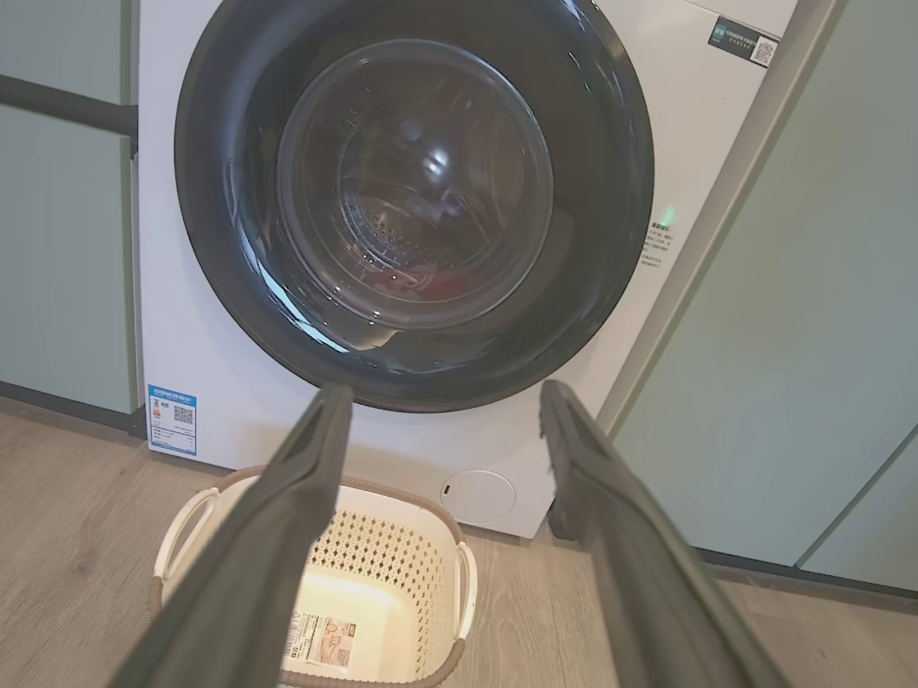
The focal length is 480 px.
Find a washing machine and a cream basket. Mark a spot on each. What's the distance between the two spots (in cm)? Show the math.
Washing machine: pixel (429, 165), depth ≈ 51.2 cm
Cream basket: pixel (390, 565), depth ≈ 62.0 cm
Difference across the image ≈ 48.1 cm
Depth difference = 62.0 − 51.2 = 10.8 cm
Straight-line distance = √(difference across the image² + depth difference²) = √(48.1² + 10.8²) = 49.3 cm
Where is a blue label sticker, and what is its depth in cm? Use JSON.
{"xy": [172, 405], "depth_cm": 65.8}
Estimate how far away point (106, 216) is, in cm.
54.0
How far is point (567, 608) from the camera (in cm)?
68.7
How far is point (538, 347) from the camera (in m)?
0.544
